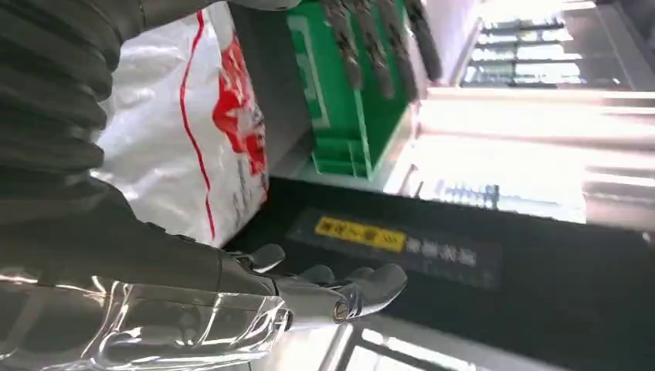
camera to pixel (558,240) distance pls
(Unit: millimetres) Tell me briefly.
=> Along the camera's viewing axis, pixel (558,240) is 279 mm out.
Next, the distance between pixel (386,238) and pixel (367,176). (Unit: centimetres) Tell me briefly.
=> The distance from pixel (386,238) to pixel (367,176) is 27.2 cm.
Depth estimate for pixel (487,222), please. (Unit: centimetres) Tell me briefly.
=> Pixel (487,222) is at a depth of 30.9 cm.
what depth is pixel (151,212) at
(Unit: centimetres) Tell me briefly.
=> Pixel (151,212) lies at roughly 24.4 cm from the camera.
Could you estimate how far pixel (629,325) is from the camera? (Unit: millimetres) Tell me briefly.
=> Pixel (629,325) is at a depth of 222 mm.
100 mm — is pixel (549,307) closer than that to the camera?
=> No.
